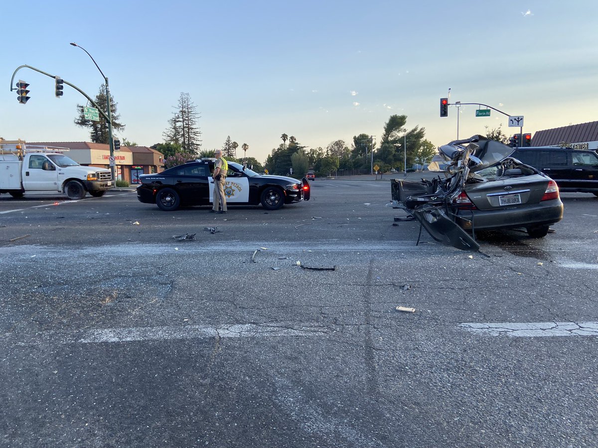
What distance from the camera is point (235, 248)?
7.55m

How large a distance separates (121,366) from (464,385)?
2.45 metres

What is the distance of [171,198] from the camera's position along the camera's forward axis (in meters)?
13.3

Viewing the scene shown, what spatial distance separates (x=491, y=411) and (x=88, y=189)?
726 inches

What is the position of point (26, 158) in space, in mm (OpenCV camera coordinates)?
(-10940, -2632, 18094)

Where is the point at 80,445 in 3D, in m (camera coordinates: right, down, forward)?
(-1.19, 1.21, 2.46)

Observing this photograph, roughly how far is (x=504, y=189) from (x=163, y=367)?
6.08 metres

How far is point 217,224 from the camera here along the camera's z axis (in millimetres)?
10391

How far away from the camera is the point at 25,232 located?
9477 mm

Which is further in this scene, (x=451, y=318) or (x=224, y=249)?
(x=224, y=249)

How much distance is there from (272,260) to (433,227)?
2718 mm

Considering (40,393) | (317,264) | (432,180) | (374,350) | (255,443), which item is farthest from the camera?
(432,180)

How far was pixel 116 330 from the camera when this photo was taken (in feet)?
13.2

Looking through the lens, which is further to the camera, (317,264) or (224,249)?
(224,249)

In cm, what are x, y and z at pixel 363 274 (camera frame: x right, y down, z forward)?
(82, 65, 575)

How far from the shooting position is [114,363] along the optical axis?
133 inches

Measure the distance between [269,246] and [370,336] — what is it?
4.02 metres

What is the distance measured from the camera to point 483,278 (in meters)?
5.47

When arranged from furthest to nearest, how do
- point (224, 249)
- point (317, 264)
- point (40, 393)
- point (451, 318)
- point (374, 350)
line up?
1. point (224, 249)
2. point (317, 264)
3. point (451, 318)
4. point (374, 350)
5. point (40, 393)

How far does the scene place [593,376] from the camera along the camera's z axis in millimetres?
3092

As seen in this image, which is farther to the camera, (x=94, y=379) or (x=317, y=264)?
(x=317, y=264)

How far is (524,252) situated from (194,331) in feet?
17.4

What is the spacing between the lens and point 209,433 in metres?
2.54
